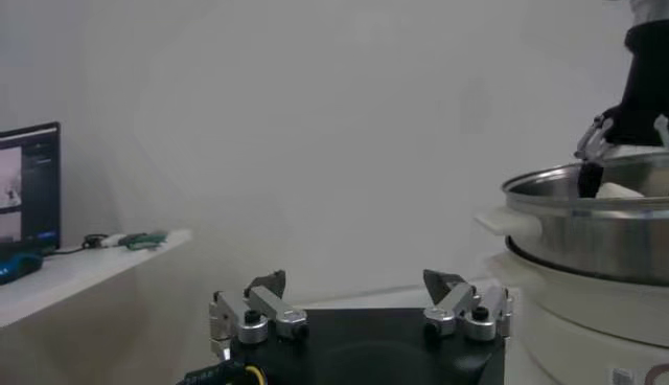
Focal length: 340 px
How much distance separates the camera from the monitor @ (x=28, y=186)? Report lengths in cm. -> Close to 64.7 centimeters.
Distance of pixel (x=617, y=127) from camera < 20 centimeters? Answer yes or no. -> No
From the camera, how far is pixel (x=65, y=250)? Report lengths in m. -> Looks like 0.608 meters.
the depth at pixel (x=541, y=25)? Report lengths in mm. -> It's roughly 624 millimeters from the lens.
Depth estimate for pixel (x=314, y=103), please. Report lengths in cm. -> Approximately 68.6 centimeters.
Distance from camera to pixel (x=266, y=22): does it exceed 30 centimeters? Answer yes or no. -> Yes
